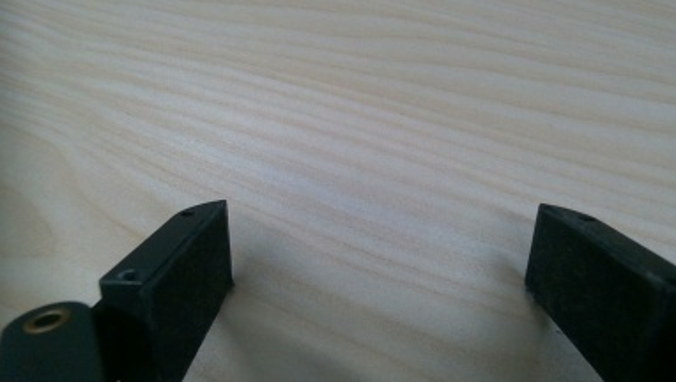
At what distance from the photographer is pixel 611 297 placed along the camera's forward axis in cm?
6.3

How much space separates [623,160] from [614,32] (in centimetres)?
6.3

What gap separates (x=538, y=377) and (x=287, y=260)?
0.07 m

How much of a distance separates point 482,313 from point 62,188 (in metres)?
0.12

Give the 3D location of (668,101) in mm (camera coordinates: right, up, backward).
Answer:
(115, 31, -132)

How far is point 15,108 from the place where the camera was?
13.1 centimetres

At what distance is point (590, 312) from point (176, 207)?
104mm

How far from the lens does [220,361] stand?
0.09m

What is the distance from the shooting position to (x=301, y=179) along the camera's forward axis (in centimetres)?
11.7

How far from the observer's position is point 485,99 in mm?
133

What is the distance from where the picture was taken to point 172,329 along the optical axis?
0.07 meters

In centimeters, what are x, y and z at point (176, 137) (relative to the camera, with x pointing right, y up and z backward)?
(-5.2, 1.8, -12.5)

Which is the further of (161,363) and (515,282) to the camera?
(515,282)

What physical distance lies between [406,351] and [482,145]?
0.225 feet

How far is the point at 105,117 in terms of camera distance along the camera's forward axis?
129 millimetres

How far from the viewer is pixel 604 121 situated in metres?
0.13

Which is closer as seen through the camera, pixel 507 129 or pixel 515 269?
pixel 515 269

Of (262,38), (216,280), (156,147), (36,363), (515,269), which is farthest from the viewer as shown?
(262,38)

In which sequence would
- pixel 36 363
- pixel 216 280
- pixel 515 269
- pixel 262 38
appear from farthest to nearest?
pixel 262 38, pixel 515 269, pixel 216 280, pixel 36 363

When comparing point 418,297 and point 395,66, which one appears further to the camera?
point 395,66

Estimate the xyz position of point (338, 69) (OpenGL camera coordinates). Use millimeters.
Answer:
(0, 44, -140)

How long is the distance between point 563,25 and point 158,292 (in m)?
0.17

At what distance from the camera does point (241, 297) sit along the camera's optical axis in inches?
3.91
